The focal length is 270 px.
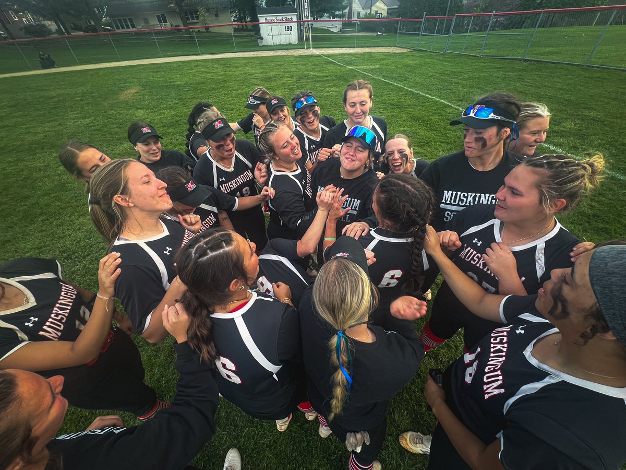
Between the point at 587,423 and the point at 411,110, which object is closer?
the point at 587,423

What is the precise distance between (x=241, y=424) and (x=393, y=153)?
3.56 metres

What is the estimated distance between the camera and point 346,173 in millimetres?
3051

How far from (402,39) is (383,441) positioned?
32223 millimetres

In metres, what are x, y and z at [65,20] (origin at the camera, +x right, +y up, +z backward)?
(-33.95, 29.50, -36.62)

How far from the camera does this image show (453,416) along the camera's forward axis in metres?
1.70

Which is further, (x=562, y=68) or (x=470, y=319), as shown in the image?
(x=562, y=68)

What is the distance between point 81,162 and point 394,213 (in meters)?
3.73

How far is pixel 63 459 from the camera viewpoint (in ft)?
3.69

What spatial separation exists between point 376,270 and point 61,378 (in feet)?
6.64

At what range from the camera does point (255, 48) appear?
2641 centimetres

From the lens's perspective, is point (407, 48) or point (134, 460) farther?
point (407, 48)

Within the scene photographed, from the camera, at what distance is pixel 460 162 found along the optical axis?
2863mm

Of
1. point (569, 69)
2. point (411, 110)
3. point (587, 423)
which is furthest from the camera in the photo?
point (569, 69)

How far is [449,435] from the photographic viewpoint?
5.40 ft

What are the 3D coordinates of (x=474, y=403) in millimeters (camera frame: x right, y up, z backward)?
(966, -1007, -1595)

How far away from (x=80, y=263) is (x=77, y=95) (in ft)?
49.4

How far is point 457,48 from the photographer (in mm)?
19609

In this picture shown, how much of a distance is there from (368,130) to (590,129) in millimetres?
8912

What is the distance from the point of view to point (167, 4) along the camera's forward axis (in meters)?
43.3

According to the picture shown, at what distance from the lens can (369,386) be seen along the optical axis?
58.4 inches

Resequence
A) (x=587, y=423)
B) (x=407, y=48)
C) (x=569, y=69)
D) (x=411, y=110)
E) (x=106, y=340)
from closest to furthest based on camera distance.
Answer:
1. (x=587, y=423)
2. (x=106, y=340)
3. (x=411, y=110)
4. (x=569, y=69)
5. (x=407, y=48)

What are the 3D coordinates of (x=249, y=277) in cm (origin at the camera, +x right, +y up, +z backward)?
(-42, -28, -173)
